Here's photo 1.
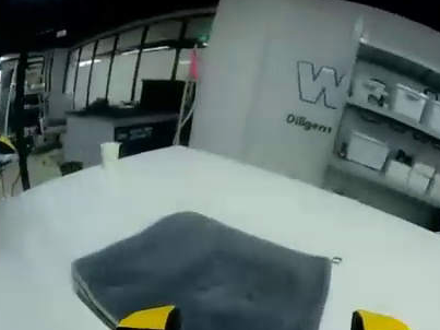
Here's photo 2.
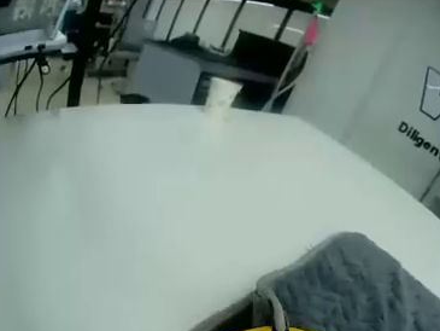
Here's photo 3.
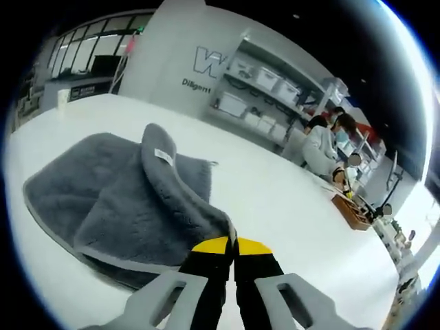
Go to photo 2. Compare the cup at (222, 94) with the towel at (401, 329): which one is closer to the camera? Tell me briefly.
Pretty sure it's the towel.
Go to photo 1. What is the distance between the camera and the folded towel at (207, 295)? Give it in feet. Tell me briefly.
Close to 1.0 feet.
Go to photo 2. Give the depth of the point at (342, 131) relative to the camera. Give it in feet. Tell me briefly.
Roughly 7.5 feet.
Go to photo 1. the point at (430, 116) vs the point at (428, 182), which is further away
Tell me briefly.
The point at (428, 182) is deeper.
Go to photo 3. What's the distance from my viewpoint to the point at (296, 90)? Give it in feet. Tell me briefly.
Approximately 5.3 feet.
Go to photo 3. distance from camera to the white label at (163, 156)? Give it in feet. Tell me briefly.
Somewhere near 0.8 feet.
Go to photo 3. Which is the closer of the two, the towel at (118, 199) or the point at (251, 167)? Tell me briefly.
The towel at (118, 199), I think.
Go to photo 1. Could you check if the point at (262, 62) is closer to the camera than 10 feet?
yes
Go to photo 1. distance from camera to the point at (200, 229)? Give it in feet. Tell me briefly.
The point at (200, 229) sits about 1.6 feet away.
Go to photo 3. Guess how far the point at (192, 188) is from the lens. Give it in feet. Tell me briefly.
It's roughly 0.9 feet from the lens.
